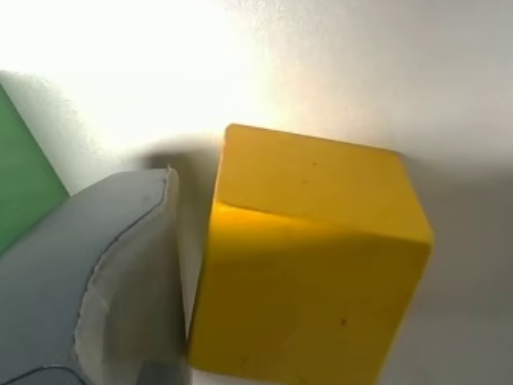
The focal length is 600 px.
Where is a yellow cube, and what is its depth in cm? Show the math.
Position in the image: (317, 253)
Endpoints: (207, 245), (416, 282)
Apparent span = sqrt((416 - 207)**2 + (282 - 245)**2) = 212 px
True span ~ 3.8 cm
Distance from the camera = focal length * true span / apparent span = 600 * 3.8 / 212 = 10.8 cm
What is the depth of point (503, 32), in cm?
12.1
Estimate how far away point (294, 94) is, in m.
0.13
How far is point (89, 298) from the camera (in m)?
0.09
